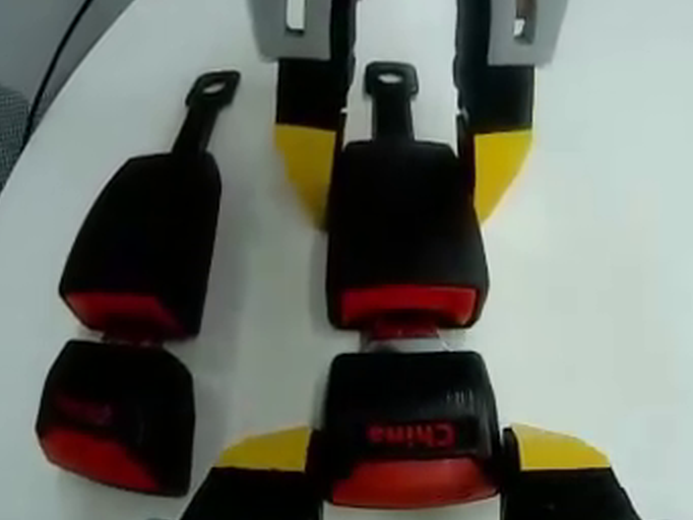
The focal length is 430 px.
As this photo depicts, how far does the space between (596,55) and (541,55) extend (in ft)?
0.610

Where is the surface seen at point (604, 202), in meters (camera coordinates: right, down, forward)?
(0.126, -0.029, 0.185)

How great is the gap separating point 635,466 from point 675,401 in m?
0.036

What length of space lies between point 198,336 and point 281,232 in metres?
0.055

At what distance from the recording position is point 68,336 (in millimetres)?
154

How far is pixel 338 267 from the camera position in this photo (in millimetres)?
135

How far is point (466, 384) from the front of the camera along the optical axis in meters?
0.119

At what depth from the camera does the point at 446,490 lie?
0.347 ft

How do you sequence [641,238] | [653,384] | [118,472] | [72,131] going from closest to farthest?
[118,472], [653,384], [641,238], [72,131]

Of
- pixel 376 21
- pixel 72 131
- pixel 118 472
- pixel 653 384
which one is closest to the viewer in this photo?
pixel 118 472

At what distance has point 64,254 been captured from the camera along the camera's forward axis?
17.6 centimetres

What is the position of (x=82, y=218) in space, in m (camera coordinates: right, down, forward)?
(-0.132, -0.020, 0.186)

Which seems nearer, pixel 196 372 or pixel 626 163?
pixel 196 372

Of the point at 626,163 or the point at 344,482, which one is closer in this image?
the point at 344,482

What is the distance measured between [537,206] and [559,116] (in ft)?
0.230

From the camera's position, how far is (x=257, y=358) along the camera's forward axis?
15.1 centimetres

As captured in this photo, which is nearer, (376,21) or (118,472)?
(118,472)

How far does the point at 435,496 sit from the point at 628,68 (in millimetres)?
297

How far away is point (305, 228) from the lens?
0.180 metres

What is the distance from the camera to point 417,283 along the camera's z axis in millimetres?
127

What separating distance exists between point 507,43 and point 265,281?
0.398ft

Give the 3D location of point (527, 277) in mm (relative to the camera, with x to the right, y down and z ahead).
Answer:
(74, 7, 166)

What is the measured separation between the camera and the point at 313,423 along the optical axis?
0.453ft
